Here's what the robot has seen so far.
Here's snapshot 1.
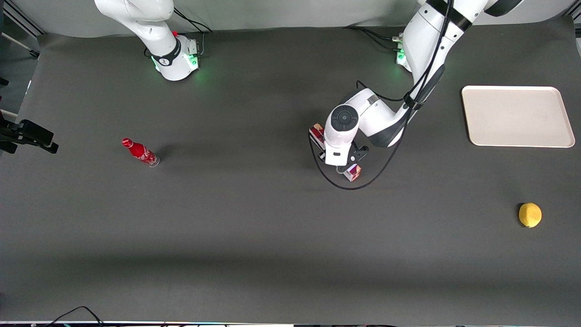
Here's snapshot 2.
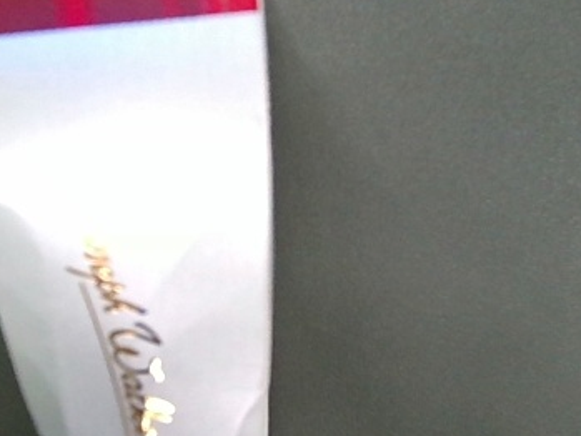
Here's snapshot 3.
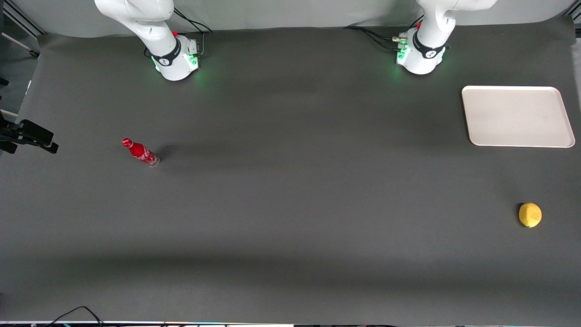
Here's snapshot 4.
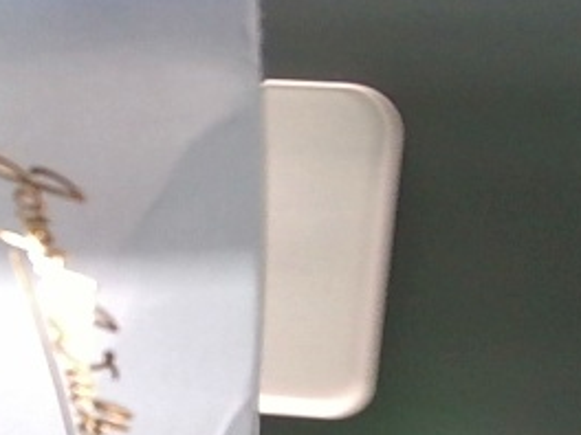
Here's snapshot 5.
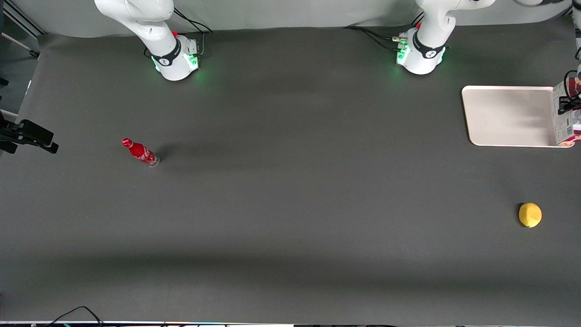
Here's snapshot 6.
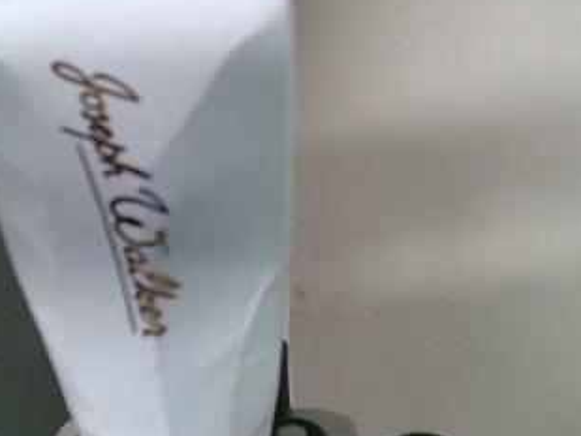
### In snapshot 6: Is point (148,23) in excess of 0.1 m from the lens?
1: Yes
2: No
2

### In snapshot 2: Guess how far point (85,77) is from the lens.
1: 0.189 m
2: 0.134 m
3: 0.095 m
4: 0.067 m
4

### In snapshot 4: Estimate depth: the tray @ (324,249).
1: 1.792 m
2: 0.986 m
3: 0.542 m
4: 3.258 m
3

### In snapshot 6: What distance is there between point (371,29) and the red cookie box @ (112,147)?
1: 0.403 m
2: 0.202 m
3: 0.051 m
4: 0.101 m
4

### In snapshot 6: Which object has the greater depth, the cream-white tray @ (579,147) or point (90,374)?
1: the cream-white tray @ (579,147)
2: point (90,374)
1

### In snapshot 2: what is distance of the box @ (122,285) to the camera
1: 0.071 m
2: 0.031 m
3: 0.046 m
1

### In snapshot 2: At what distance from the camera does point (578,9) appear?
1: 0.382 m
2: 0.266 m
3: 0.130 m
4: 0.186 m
3

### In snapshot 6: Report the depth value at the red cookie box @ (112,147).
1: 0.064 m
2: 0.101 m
1

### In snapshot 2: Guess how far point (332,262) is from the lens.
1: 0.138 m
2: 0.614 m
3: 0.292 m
1

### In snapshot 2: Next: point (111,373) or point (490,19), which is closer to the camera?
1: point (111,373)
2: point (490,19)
1

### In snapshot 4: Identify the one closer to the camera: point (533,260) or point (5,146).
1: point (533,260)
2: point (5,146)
2

